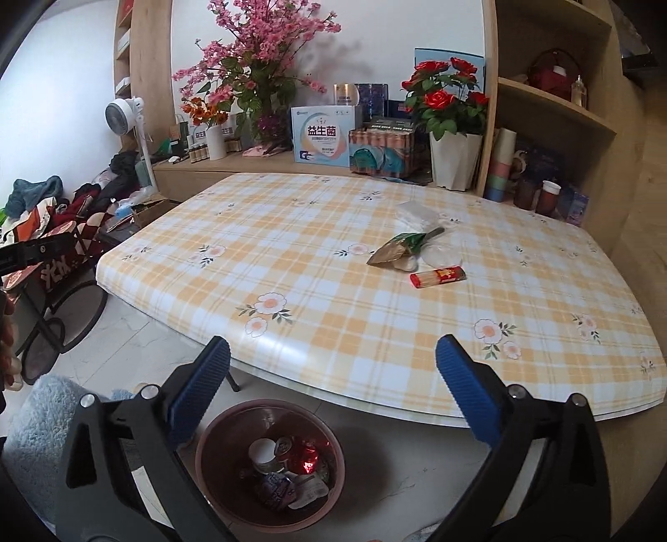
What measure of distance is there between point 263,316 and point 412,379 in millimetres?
179

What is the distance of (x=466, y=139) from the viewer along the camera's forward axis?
590 mm

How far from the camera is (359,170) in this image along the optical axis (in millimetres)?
818

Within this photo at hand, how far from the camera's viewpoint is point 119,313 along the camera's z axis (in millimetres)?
911

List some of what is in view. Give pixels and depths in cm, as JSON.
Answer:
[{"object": "checked table", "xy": [292, 267], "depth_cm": 36.9}, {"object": "small red tube", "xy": [438, 276], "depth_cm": 33.2}, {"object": "dark red trash bin", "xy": [206, 438], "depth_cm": 34.5}]

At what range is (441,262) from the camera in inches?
14.51

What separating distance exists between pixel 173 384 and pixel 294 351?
0.19m

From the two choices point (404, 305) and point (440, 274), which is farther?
point (440, 274)

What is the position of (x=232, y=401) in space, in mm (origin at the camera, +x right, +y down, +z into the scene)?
(-305, 405, 657)

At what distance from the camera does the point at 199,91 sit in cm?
87.5

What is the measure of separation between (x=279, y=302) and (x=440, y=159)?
647 millimetres

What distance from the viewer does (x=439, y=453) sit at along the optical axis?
51.2 cm

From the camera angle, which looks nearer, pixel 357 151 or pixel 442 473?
pixel 442 473

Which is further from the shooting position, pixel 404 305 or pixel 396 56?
pixel 396 56

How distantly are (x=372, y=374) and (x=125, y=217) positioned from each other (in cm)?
148.4

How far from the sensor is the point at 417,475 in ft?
1.55

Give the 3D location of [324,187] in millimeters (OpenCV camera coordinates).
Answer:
(-24, -205, 641)

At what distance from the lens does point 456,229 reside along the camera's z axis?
457 mm
